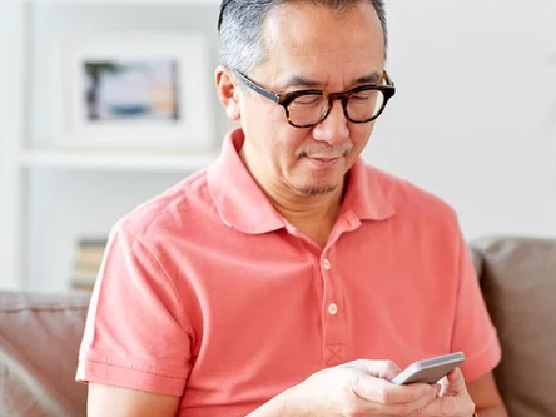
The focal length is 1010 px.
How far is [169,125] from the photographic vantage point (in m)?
2.71

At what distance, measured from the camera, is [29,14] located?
2793mm

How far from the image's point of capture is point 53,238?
115 inches

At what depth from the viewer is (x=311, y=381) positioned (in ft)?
4.33

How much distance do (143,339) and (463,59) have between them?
1.68 metres

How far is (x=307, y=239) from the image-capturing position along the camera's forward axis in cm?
154

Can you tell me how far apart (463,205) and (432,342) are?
52.0 inches

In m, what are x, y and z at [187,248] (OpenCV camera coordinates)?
(-0.13, 0.06, 1.49)

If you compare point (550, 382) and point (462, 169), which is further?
point (462, 169)

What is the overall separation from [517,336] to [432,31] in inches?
48.1

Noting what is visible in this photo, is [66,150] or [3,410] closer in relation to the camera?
[3,410]

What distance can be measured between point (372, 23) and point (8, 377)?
2.56ft

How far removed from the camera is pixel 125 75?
8.89ft

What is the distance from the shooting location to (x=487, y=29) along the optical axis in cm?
280

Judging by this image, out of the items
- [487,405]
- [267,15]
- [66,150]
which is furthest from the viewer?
[66,150]

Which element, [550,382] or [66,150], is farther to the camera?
[66,150]

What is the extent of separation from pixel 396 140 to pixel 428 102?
14 cm

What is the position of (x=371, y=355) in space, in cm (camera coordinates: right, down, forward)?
(14, 22, 153)

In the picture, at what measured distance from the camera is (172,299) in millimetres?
1449

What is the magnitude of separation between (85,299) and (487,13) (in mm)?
1564

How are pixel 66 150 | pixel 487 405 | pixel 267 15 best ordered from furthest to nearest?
pixel 66 150 > pixel 487 405 > pixel 267 15

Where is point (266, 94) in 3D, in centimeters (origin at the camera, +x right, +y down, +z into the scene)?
(-2, -16, 141)

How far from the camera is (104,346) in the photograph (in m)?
1.41
